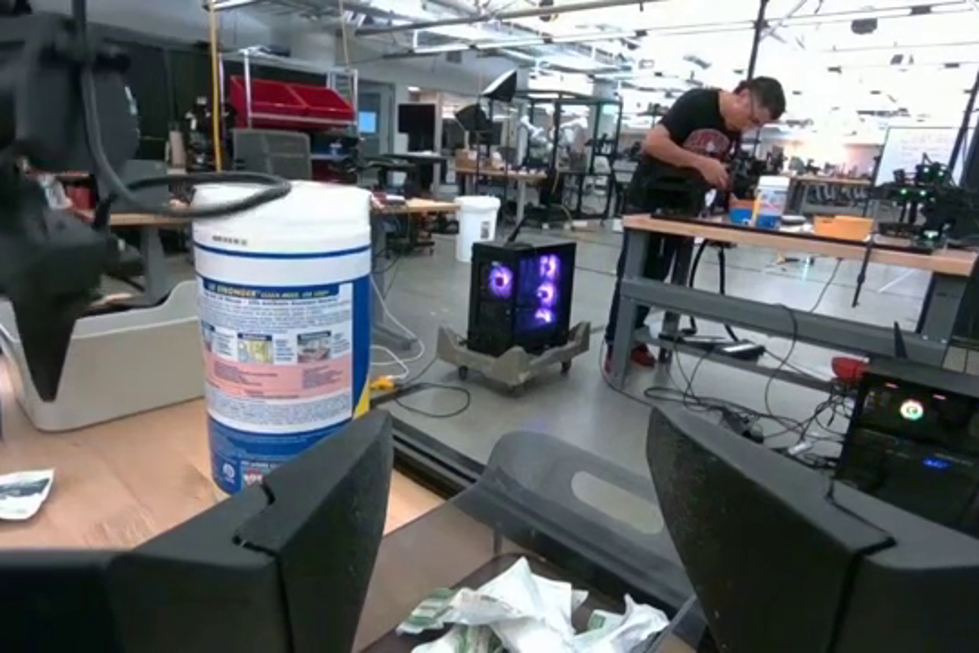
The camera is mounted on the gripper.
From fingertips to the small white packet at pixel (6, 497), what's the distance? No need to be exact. 44 centimeters from the fingertips.
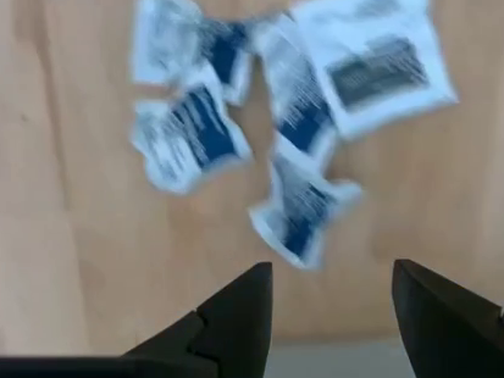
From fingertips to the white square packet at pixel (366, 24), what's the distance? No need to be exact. 10 centimeters from the fingertips.
